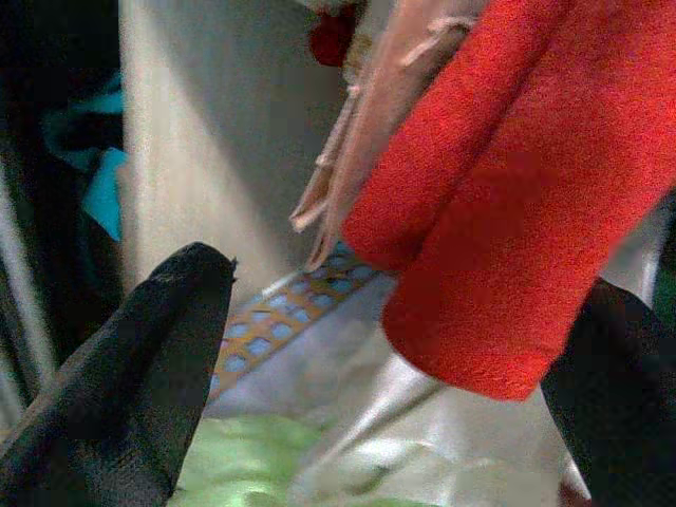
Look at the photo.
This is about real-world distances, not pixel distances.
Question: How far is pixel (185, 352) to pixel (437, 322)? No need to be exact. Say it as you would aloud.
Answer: four centimetres

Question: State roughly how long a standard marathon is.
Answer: About 42.2 kilometres.

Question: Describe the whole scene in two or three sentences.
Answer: Thick red fabric and a pinkish cloth hang down from the top of the view, with a dark gripper finger on each side. Behind them are a pale upright panel and an orange-brown strip with a pattern of light blue gaps. Shiny whitish and light green material lies at the bottom, and something teal shows in the dark area on the left.

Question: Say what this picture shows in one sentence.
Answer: A close, blurry view shows red and pinkish fabric hanging between two dark gripper fingers, with pale and light green material below.

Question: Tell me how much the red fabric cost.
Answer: Can't tell from the photo.

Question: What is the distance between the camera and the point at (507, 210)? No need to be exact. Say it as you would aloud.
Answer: seven centimetres

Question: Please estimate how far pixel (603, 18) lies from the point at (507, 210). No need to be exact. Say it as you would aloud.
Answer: four centimetres

